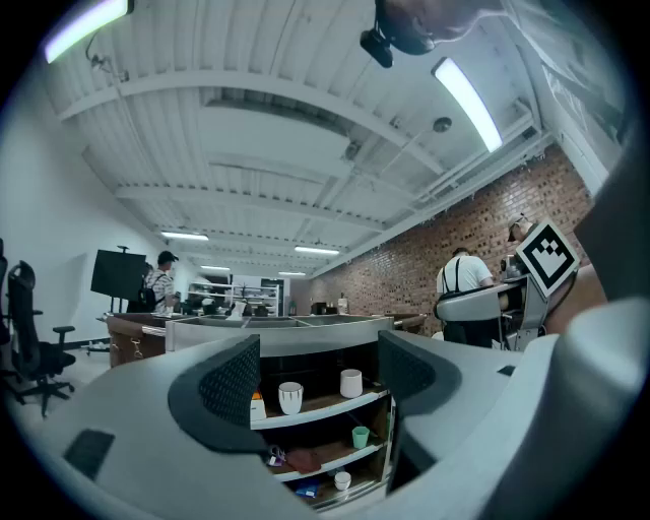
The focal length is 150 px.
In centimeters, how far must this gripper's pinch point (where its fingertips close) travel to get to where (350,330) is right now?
43.0

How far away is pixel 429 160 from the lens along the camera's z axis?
5.324 feet

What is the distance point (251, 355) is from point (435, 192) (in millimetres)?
3024

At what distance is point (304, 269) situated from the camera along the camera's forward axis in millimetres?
5141

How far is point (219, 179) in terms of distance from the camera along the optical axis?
6.593 ft

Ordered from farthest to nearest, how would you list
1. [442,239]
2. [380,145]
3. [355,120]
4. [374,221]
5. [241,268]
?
[241,268]
[374,221]
[442,239]
[380,145]
[355,120]

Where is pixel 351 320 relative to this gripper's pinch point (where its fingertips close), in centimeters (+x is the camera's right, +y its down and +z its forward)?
(15.0, 29.3, 68.8)

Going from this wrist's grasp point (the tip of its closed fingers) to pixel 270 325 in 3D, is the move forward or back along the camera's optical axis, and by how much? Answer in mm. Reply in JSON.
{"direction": "forward", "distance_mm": 485}

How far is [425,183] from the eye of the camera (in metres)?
2.156

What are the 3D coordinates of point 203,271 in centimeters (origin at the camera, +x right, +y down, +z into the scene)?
(-375.5, 44.4, 409.8)

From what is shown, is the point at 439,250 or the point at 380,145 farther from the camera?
the point at 439,250

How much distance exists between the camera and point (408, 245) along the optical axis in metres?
3.038

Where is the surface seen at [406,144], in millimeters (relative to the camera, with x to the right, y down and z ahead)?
(988, -1336, 1432)

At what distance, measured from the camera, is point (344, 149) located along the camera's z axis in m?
1.410

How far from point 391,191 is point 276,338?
2628 millimetres

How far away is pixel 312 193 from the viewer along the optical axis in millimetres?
2586

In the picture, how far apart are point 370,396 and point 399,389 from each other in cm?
64.0

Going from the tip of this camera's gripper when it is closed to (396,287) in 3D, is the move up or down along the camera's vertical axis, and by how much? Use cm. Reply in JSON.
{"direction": "down", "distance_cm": 61.9}

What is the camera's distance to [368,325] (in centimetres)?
51.3

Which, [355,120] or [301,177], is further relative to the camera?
[301,177]

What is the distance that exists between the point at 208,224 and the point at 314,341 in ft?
13.613

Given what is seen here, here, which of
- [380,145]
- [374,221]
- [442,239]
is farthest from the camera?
[374,221]

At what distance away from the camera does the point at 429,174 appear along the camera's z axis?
6.403ft

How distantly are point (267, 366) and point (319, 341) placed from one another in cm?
52.6

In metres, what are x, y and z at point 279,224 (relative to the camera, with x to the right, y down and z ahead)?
(-1.044, -0.791, 3.575)

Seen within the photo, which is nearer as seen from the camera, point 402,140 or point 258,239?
point 402,140

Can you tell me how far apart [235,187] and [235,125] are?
1.380 meters
